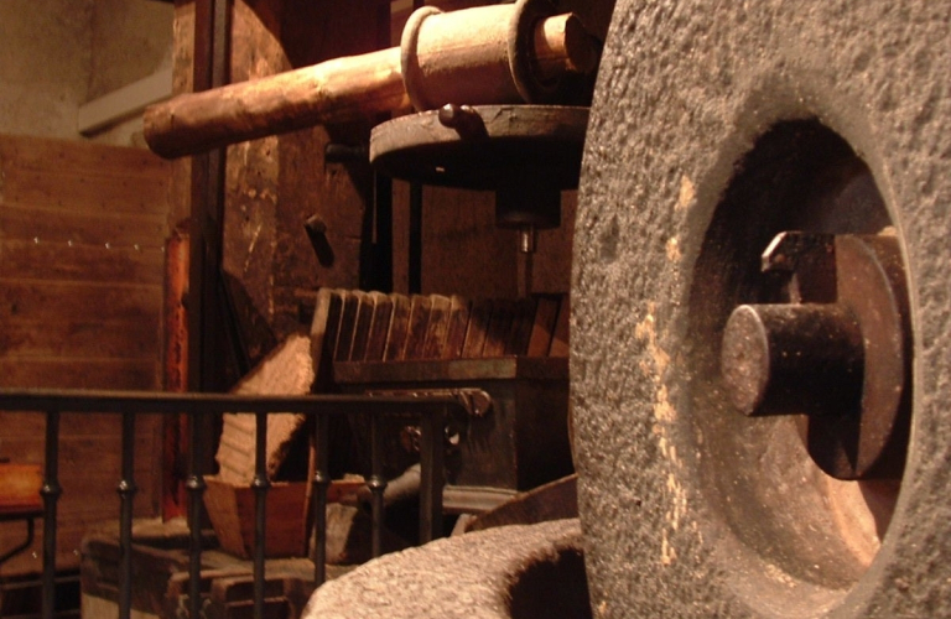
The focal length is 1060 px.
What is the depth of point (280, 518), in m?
3.666
